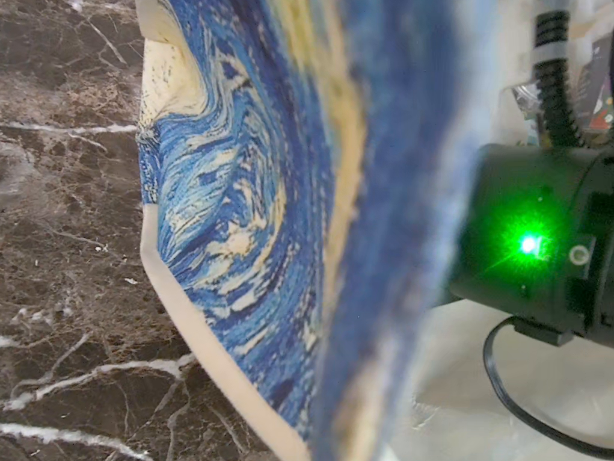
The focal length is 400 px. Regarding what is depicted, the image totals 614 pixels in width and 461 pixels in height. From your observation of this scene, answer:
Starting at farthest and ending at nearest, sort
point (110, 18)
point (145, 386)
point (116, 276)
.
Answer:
point (110, 18), point (116, 276), point (145, 386)

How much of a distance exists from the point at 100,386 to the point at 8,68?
0.717ft

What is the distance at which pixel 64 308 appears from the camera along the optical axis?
0.787 feet

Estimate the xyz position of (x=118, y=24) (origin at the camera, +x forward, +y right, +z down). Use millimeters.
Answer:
(340, -144, -146)

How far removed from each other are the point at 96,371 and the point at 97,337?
0.061 feet

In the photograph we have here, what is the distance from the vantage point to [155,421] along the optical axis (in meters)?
0.222

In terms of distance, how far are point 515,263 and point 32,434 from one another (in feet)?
0.797

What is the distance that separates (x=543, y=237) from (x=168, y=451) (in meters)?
0.211

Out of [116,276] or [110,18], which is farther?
[110,18]

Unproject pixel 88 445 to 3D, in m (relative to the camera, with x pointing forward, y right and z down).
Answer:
(0.212, -0.116, 0.108)

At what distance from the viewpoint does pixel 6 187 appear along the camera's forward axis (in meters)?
0.265

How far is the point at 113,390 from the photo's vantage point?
0.740 feet

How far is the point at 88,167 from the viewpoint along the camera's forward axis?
28.2 centimetres

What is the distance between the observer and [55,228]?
0.259 meters

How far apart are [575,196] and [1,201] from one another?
0.985ft

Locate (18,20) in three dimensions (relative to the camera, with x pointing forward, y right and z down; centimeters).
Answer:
(32.1, -20.6, -13.9)

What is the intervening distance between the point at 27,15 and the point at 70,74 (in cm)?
5.7

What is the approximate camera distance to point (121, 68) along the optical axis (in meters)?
0.322

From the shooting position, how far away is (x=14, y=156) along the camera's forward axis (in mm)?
275

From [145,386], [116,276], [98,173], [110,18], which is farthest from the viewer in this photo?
[110,18]

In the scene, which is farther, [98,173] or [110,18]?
[110,18]

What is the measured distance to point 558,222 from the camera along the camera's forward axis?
10.9 cm
